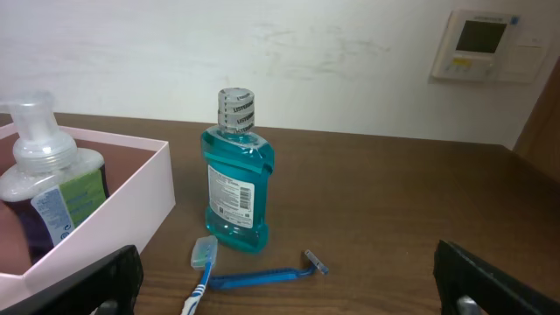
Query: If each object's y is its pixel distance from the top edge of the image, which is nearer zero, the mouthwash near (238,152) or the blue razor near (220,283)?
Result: The mouthwash.
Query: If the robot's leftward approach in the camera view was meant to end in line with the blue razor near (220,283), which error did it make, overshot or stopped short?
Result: Stopped short.
